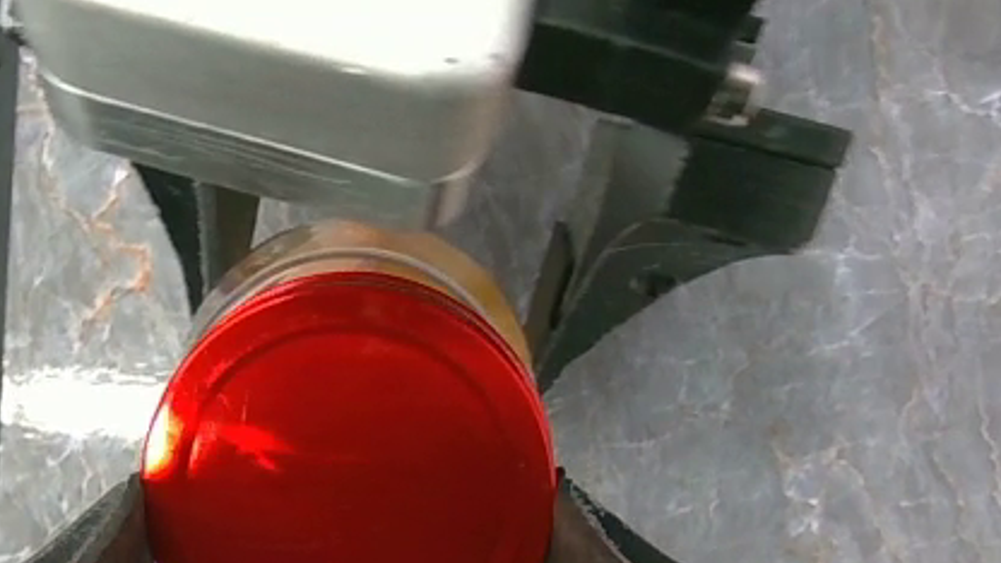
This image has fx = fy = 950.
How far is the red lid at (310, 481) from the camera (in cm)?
14.1
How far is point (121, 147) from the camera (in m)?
0.088
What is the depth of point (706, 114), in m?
0.078
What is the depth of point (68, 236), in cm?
27.7
